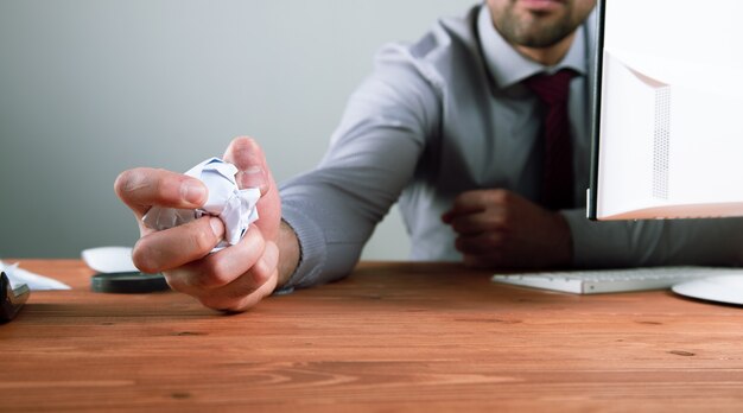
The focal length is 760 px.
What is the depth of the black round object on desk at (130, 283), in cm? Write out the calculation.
Edge pixels: (90, 282), (167, 282)
Real size ≈ 8.6 cm
Size in the image = 167 − 90 = 77 px
Depth = focal length × real size ÷ size in the image = 760 × 8.6 ÷ 77 = 84.9 cm
